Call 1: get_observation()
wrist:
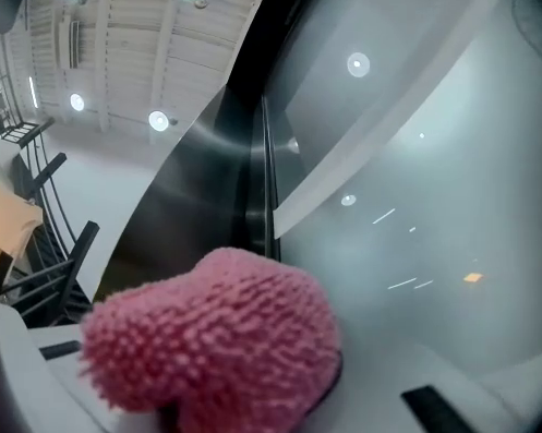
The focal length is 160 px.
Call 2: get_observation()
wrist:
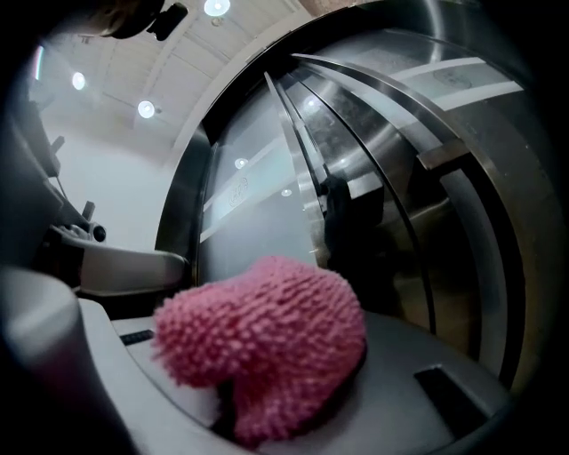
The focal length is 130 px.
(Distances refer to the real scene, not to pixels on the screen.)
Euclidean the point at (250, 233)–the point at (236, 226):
8.8 cm
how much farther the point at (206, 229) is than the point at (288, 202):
30.8 cm
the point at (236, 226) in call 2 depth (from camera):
47.1 cm
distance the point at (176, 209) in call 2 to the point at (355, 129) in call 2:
95.3 cm
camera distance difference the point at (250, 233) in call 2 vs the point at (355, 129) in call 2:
16.7 cm
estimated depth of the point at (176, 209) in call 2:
69.5 cm
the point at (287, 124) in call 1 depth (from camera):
31.8 cm
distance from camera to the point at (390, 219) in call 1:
10.4 cm
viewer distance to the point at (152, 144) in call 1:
394.7 cm
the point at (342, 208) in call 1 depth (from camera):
14.6 cm
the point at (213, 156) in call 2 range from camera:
93.6 cm
